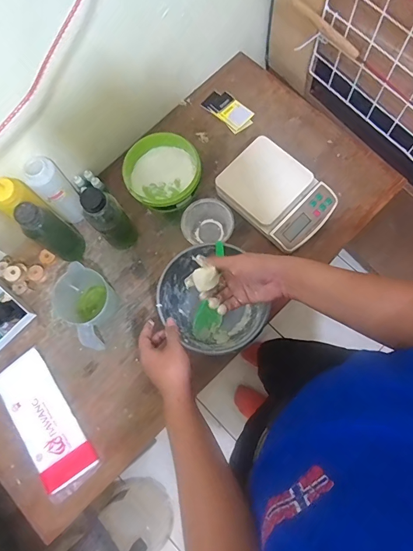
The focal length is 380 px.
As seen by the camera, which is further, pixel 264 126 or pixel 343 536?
pixel 264 126

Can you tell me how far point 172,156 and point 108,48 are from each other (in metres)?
0.22

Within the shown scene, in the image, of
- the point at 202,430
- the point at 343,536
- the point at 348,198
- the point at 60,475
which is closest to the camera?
the point at 343,536

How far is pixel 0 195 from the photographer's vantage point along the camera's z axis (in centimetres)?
64.8

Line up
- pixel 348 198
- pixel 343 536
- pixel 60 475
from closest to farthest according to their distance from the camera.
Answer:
pixel 343 536
pixel 60 475
pixel 348 198

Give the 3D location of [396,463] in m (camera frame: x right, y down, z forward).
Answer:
(0.130, 0.128, 0.253)

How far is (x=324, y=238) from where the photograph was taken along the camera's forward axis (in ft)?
2.67

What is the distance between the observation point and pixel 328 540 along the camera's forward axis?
0.24 metres

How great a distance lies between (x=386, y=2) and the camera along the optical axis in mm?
628

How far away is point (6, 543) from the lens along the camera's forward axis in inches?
41.22

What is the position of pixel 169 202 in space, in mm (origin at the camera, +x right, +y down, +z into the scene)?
(-76, -151, 787)

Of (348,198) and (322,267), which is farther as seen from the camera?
(348,198)

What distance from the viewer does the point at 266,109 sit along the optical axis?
2.773 ft

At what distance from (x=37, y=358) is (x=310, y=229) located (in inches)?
23.58

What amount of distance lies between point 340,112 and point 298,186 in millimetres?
273

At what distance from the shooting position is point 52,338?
0.76 metres

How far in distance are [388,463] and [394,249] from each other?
0.93 metres

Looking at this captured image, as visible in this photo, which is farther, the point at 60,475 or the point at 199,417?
the point at 60,475

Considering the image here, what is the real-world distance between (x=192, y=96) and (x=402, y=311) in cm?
67.7

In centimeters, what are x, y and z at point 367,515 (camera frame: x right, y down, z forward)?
(10.3, 15.3, 23.7)

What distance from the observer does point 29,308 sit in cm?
78.1

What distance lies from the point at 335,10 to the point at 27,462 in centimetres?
102.7

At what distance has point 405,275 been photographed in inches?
43.36
